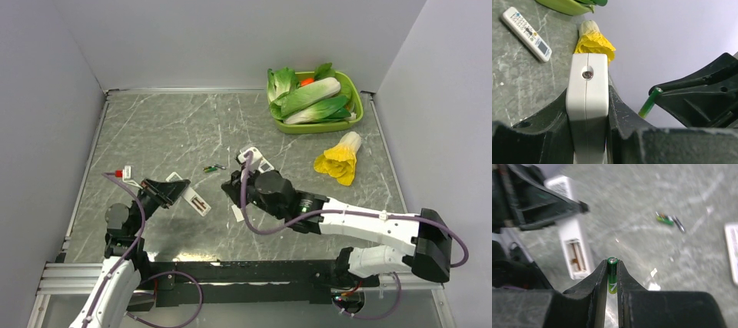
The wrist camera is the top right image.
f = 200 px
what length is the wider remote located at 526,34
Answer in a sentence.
In real life, the wider remote located at 526,34 is about 13.0 cm long.
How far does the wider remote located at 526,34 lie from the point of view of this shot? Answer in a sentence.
The camera sees the wider remote located at 526,34 at a depth of 41.1 cm.
